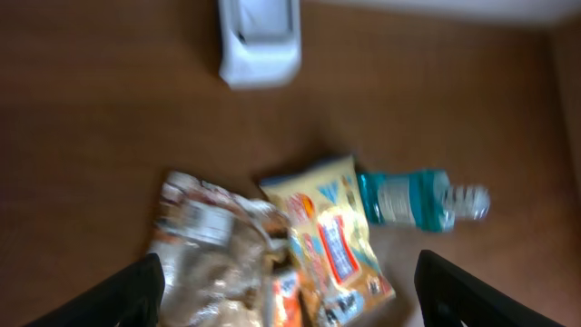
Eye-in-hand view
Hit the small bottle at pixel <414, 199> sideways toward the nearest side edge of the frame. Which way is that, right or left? right
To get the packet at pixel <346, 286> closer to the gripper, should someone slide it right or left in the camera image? left
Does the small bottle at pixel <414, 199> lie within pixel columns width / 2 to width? yes
